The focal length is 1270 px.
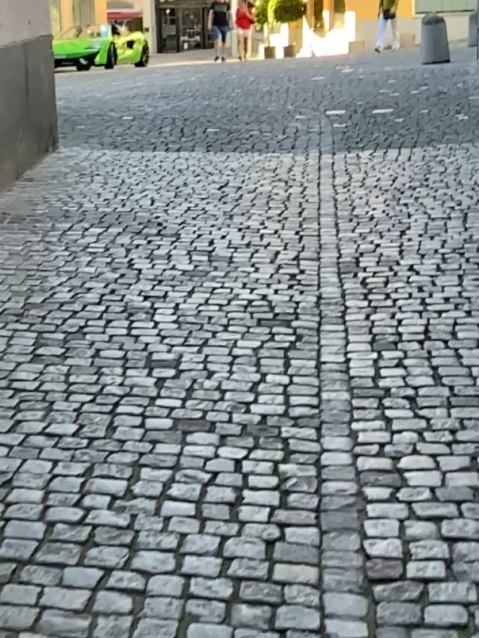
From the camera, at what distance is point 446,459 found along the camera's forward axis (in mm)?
3490

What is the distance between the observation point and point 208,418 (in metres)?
3.82

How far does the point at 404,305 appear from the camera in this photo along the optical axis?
16.5ft

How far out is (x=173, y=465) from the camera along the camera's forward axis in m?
3.46
